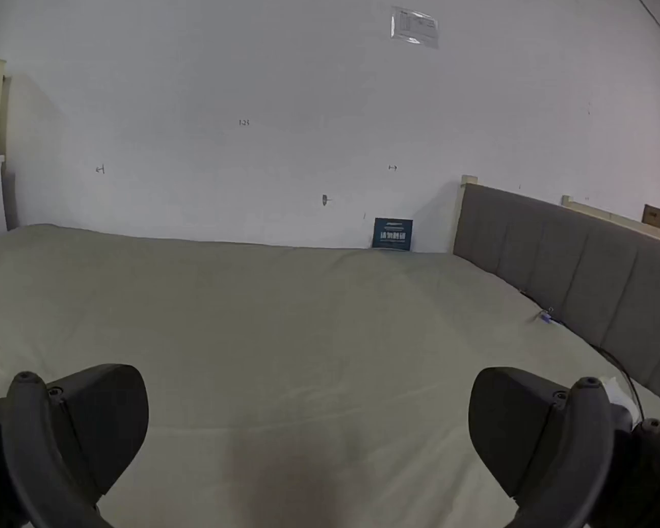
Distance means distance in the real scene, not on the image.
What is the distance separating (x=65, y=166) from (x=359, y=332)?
1366 mm

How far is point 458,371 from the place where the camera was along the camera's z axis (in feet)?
1.614

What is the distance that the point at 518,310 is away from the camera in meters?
0.664

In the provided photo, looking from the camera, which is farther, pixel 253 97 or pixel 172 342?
pixel 253 97

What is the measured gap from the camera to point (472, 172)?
118.7 cm

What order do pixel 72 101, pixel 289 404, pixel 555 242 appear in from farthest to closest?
pixel 72 101
pixel 555 242
pixel 289 404

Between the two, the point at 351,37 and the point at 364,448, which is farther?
the point at 351,37

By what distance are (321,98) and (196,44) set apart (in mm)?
546

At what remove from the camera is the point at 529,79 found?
105.5cm

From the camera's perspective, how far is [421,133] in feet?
3.567

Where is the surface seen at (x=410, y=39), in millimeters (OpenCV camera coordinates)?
(355, -914, 926)

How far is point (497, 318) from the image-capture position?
2.116 ft

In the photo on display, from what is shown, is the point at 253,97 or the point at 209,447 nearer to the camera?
the point at 209,447

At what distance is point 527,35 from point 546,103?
1.255ft

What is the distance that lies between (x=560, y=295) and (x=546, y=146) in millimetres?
1089

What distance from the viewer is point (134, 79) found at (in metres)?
0.802

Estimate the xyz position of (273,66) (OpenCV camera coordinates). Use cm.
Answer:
(-20.5, -73.6, 89.6)

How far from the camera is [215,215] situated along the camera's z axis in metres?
1.072

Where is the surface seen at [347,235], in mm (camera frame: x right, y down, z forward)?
(73, -117, 1198)

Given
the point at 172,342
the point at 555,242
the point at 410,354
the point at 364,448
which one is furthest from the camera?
the point at 555,242

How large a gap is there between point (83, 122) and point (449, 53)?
5.341ft

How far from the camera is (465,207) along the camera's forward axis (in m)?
1.105

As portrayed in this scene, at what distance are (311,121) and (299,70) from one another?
208mm
